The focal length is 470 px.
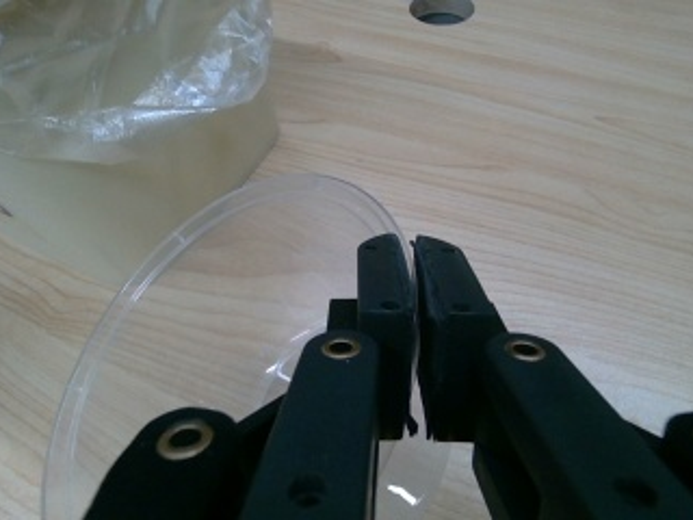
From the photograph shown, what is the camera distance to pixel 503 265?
0.741 feet

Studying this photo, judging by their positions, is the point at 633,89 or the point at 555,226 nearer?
the point at 555,226

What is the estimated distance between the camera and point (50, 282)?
0.801 feet

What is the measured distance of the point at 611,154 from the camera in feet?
0.850

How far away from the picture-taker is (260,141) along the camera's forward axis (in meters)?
0.271

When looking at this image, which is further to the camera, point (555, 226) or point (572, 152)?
point (572, 152)

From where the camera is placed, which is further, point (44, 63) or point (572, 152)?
point (572, 152)

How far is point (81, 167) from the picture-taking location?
0.177 meters

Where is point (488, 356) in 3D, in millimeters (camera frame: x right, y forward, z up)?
(22, 71, -15)

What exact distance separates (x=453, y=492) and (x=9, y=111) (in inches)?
7.79

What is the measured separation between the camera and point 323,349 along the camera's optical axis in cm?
7.3

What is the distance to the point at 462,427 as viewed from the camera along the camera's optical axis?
0.080 metres

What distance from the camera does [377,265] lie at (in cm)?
9.5

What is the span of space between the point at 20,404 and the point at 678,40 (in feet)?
1.448

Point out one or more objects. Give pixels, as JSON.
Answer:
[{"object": "bowl", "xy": [202, 326]}]

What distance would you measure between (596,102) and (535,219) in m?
0.106

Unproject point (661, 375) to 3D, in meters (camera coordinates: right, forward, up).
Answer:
(0.132, 0.189, -0.048)

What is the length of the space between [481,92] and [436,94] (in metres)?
0.029
